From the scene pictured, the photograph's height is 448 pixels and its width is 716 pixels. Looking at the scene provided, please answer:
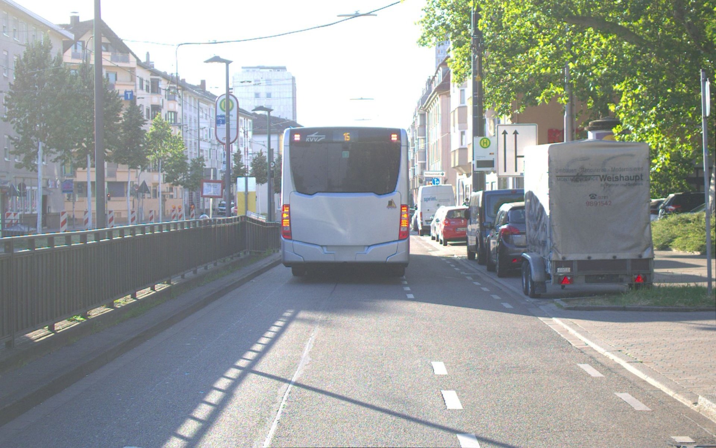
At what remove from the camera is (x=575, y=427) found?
8.87 metres

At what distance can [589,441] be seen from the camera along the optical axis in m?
8.36

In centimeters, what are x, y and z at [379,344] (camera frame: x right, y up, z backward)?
(26, -137, -1412)

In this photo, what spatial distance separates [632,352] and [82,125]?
40.5m

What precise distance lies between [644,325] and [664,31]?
24.9 m

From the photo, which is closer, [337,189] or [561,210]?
[561,210]

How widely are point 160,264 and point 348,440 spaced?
9.72 metres

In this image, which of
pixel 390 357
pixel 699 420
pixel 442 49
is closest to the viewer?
pixel 699 420

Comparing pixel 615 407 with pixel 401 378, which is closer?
pixel 615 407

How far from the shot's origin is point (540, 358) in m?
13.0

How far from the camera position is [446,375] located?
38.2 feet

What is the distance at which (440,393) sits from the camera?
10.5 meters

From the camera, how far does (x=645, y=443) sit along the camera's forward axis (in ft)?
27.3

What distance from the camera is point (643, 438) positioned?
852cm

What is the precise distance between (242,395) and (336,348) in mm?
3470

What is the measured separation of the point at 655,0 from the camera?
3411 centimetres

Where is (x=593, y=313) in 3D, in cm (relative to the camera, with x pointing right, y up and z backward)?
(340, -133, -1830)

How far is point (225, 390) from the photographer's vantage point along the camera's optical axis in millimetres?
10496

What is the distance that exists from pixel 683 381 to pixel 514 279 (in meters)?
15.8

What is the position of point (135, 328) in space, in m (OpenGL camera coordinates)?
(-2.49, -1.22, -14.42)

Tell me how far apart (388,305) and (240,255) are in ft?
26.9

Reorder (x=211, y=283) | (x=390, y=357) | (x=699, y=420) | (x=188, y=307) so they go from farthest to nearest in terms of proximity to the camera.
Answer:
(x=211, y=283) > (x=188, y=307) > (x=390, y=357) > (x=699, y=420)

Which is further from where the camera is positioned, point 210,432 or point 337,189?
point 337,189
